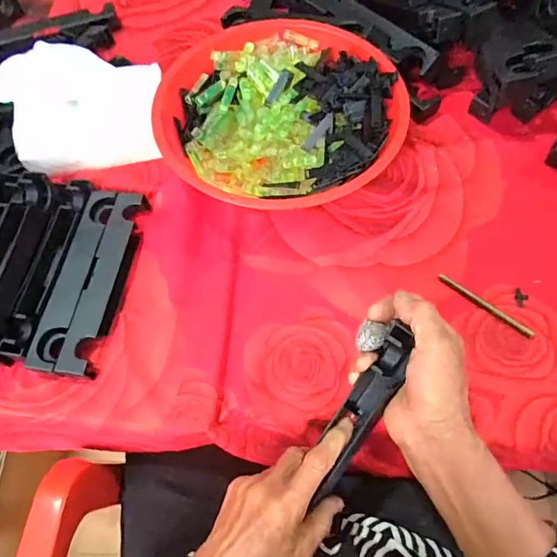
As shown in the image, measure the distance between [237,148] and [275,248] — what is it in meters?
0.122

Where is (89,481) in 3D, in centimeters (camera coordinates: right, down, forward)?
(-18.1, 19.5, 42.3)

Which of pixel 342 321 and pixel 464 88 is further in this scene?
pixel 464 88

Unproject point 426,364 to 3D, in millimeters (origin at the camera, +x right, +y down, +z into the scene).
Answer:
(98, 57, 297)

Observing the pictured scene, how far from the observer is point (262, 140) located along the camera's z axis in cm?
48.5

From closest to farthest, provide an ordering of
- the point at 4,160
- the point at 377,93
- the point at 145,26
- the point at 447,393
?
the point at 447,393
the point at 377,93
the point at 4,160
the point at 145,26

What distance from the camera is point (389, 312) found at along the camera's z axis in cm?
33.1

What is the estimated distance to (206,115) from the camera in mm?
491

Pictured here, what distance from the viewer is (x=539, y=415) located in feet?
1.251

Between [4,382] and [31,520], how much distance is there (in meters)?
0.126

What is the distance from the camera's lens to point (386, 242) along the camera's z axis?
1.509 ft

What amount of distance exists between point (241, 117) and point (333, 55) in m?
0.126

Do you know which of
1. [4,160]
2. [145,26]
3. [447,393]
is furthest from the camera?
[145,26]

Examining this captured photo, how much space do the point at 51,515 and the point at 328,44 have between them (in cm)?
54.8

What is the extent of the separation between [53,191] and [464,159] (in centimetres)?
44.5

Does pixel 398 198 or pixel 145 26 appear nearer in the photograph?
pixel 398 198

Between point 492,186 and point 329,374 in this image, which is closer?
point 329,374

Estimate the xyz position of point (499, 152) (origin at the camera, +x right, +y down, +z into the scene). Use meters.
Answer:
(0.245, -0.139, 0.499)

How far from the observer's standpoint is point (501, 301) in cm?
42.8

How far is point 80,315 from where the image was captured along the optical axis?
415 millimetres

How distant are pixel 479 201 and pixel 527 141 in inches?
3.90

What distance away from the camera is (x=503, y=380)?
1.305ft

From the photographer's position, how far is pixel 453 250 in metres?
0.455
